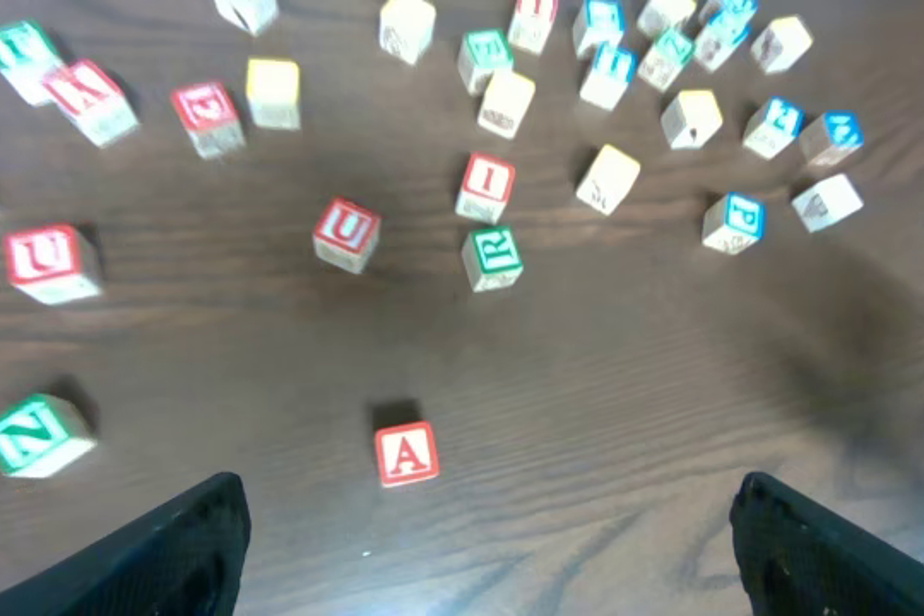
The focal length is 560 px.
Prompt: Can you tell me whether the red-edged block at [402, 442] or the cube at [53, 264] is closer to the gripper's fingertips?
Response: The red-edged block

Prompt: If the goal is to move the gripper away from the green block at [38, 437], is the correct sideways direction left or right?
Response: Right

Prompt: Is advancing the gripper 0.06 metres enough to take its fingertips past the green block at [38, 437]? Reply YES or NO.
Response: NO

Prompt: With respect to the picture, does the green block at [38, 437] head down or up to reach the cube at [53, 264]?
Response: Up

